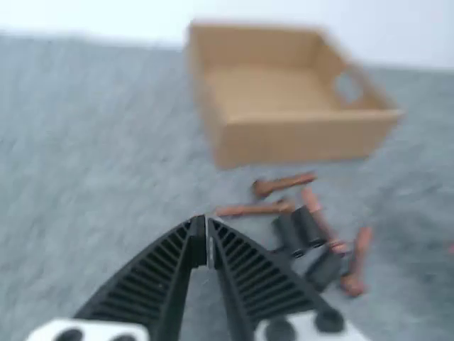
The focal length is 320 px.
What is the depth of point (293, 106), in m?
0.418
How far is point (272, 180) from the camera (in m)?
0.329
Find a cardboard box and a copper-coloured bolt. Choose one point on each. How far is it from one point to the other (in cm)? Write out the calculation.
Cardboard box: at (281, 99), depth ≈ 42.4 cm
Copper-coloured bolt: at (262, 187), depth ≈ 30.0 cm
Difference across the image ≈ 11.7 cm
Depth difference = 42.4 − 30.0 = 12.4 cm
Distance = √(difference across the image² + depth difference²) = √(11.7² + 12.4²) = 17.0 cm
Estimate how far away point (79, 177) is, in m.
0.293
